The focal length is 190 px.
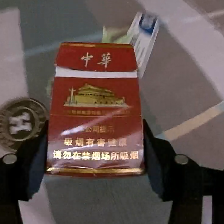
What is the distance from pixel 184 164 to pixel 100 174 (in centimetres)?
4.7

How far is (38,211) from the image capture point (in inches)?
6.89

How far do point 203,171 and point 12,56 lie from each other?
0.321m

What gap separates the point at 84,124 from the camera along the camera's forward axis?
0.109 metres

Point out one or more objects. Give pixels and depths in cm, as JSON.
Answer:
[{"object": "blue-and-white box", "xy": [146, 40], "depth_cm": 28.3}, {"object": "red cigarette pack", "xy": [95, 107], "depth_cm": 11.3}]

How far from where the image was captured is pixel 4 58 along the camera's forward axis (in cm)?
27.7

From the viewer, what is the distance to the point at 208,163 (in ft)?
0.696

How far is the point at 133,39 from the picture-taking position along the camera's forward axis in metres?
0.281

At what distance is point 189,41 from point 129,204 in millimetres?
300

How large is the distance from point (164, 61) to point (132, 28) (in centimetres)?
7.9

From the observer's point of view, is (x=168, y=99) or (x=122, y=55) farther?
(x=168, y=99)

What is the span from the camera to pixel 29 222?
16.7cm

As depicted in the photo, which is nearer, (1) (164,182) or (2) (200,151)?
(1) (164,182)

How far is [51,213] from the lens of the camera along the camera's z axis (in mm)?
176

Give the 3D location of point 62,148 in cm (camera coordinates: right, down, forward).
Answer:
(-2.8, 2.2, 10.2)

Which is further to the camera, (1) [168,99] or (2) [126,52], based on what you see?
(1) [168,99]

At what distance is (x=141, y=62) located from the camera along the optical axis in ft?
0.860

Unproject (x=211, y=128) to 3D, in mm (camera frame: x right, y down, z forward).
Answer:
(140, 29, 236)
